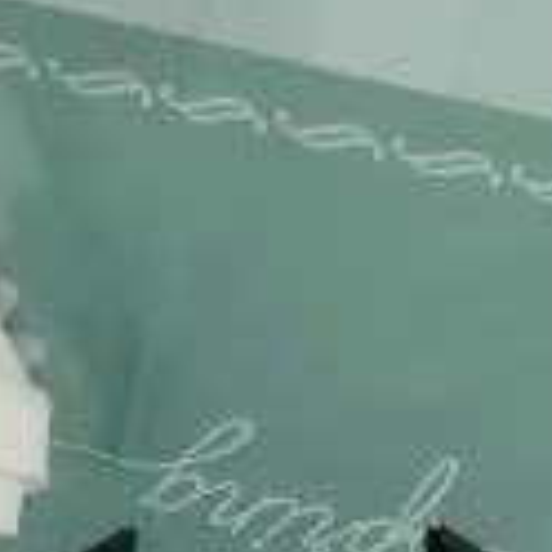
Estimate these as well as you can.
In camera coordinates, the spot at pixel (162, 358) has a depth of 33.0 centimeters.
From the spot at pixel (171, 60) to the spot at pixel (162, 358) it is 9.4 centimeters.
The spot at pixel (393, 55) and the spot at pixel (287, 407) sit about 11.4 centimeters from each other.
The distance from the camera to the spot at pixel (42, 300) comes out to 33.3 centimeters.
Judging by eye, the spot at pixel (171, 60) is 31.9 centimeters from the camera.
